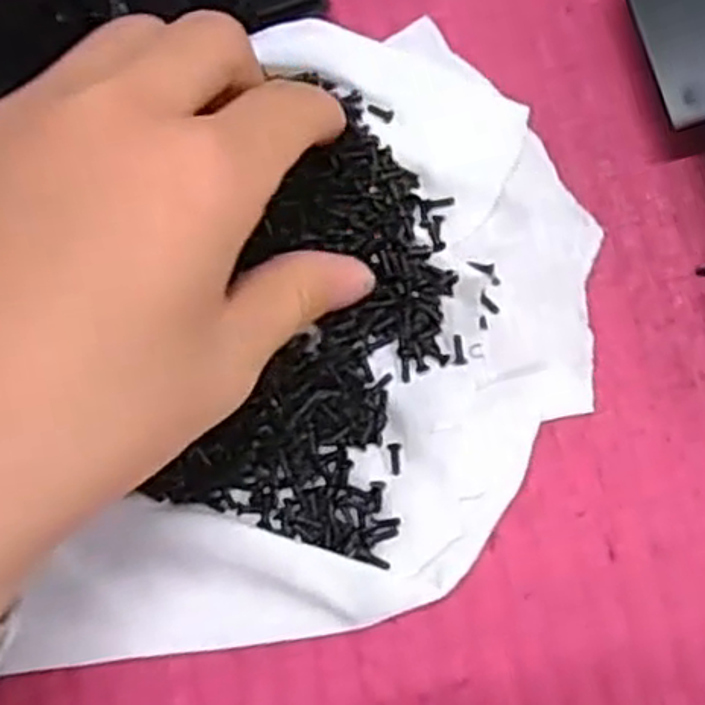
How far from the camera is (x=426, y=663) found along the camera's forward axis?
25.8cm

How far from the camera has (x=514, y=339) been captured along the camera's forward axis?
26.9 cm

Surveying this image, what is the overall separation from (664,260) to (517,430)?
0.066 m

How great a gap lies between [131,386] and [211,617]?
8.7cm

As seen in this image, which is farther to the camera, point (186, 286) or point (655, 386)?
point (655, 386)

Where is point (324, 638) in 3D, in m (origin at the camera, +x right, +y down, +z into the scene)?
(-0.006, 0.072, 0.260)

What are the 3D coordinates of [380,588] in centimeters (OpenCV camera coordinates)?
(0.8, 5.9, 25.5)

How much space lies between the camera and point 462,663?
257mm

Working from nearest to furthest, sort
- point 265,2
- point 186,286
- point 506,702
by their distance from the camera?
point 186,286
point 506,702
point 265,2

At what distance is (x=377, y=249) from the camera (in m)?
0.269

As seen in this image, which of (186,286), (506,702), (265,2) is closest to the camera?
(186,286)

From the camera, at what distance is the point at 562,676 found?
255mm

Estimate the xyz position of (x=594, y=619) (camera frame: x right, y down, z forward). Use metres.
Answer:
(0.062, 0.068, 0.256)

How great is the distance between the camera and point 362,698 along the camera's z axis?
25.9cm

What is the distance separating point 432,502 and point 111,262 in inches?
4.37

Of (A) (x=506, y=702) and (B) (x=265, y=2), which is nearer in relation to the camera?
(A) (x=506, y=702)

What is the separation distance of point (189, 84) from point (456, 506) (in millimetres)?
125

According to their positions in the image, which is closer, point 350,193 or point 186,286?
point 186,286

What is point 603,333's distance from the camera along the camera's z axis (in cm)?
27.0

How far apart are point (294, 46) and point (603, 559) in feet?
0.545

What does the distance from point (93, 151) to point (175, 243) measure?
0.077 feet

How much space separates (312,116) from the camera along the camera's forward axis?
236 mm

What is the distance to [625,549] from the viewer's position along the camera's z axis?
259 millimetres
